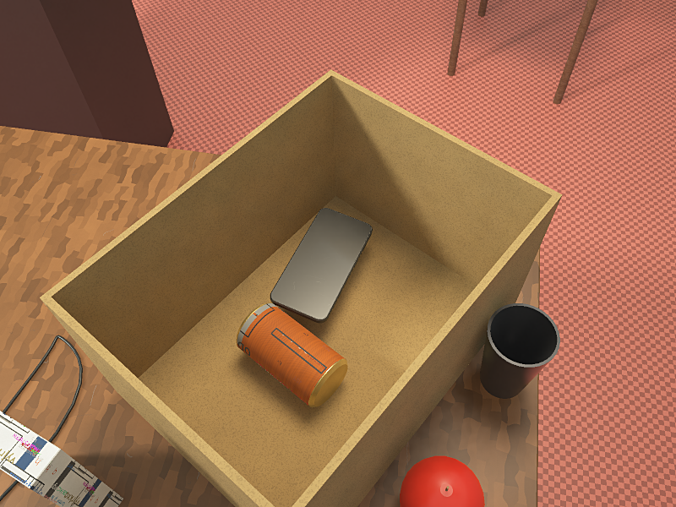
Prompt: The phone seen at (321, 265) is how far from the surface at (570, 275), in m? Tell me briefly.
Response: It's about 1.164 m.

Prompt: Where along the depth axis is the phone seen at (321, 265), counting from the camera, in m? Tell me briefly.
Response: Roughly 0.767 m.

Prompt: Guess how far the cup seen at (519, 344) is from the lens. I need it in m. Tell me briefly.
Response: I'd say 0.709 m.

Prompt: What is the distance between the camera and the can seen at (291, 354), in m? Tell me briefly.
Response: 0.681 m, roughly.

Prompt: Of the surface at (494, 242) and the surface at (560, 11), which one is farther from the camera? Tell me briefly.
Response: It would be the surface at (560, 11).

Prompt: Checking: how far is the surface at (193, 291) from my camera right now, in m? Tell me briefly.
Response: The camera is 0.731 m from the surface at (193, 291).

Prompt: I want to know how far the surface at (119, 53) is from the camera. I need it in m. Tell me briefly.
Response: Approximately 1.647 m.

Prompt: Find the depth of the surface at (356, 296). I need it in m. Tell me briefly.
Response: Close to 0.796 m.

